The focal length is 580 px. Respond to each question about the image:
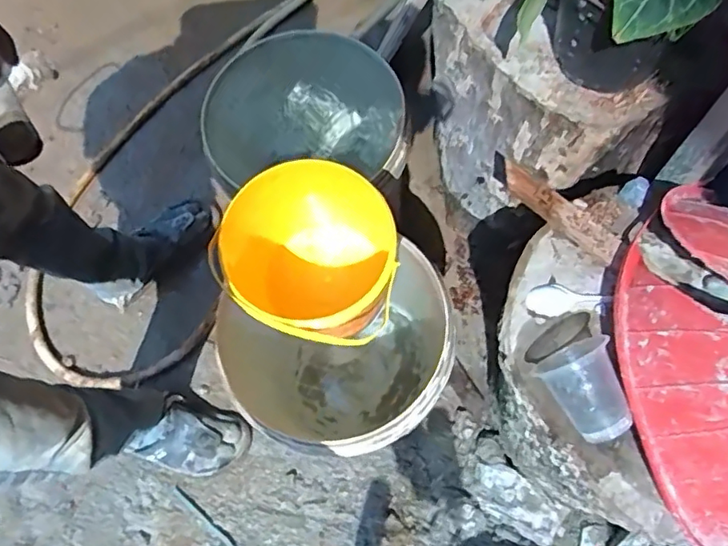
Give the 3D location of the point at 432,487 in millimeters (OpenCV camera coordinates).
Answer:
(121, 379, 1010)

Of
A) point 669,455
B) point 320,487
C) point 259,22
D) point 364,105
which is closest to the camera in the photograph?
point 669,455

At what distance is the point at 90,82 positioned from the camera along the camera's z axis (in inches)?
54.58

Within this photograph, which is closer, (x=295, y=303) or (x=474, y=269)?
(x=295, y=303)

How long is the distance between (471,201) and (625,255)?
1.274 feet

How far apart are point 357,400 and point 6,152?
630 millimetres

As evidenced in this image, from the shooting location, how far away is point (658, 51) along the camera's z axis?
22.45 inches

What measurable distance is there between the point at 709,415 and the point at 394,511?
0.601 metres

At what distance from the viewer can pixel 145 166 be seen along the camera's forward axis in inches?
48.49

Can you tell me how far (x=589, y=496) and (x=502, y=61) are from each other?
0.509m

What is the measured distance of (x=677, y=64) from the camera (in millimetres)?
645

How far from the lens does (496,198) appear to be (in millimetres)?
907

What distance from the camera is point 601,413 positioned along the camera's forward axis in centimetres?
57.7

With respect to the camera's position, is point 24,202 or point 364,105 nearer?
point 24,202

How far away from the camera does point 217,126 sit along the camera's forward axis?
0.912m

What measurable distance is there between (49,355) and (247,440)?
17.28 inches

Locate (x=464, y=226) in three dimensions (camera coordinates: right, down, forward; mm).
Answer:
(200, -92, 1127)

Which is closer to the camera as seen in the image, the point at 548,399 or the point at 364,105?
the point at 548,399

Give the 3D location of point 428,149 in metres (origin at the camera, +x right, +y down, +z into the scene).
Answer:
(0.142, -0.272, 1.258)

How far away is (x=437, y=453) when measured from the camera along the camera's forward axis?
1.032 meters

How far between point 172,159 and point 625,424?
1020 millimetres

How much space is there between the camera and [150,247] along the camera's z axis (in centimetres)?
115.9

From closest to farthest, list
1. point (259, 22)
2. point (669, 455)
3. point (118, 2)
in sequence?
point (669, 455), point (259, 22), point (118, 2)
